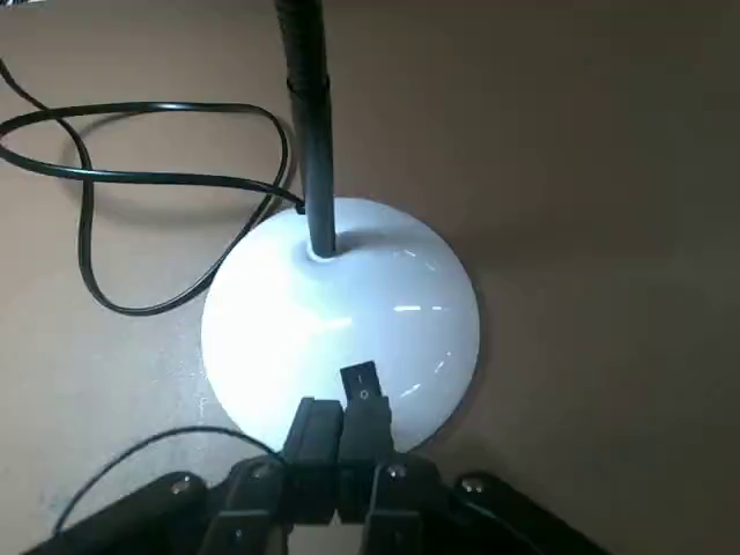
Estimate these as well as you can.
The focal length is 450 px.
Prompt: depth of the black rocker switch at pixel [361, 385]
Reply in plain English.
Response: The black rocker switch at pixel [361, 385] lies at roughly 19 cm from the camera.

Prompt: Which has more distance from the camera: the spot at pixel [396, 167] or the spot at pixel [249, 408]? Reply in plain English.
Response: For the spot at pixel [249, 408] versus the spot at pixel [396, 167], the deeper object is the spot at pixel [396, 167].

Prompt: Tell which is farther away: the spot at pixel [319, 100] or the spot at pixel [147, 333]. Reply in plain English.
Response: For the spot at pixel [319, 100] versus the spot at pixel [147, 333], the deeper object is the spot at pixel [147, 333].

Prompt: How far off is the spot at pixel [319, 100] from the black rocker switch at pixel [361, 385]? Reply in plain English.
Response: Measured point to point, the black rocker switch at pixel [361, 385] and the spot at pixel [319, 100] are 12 cm apart.

Prompt: Can you tell me whether the spot at pixel [162, 67] or the spot at pixel [278, 271] is closer to the camera? Reply in plain English.
Response: Depth-wise, of the spot at pixel [162, 67] and the spot at pixel [278, 271], the nearer is the spot at pixel [278, 271].

Prompt: How far is the spot at pixel [285, 87] from me, looking through this camera? Reply in plain English.
Response: The spot at pixel [285, 87] is at a depth of 29 cm.

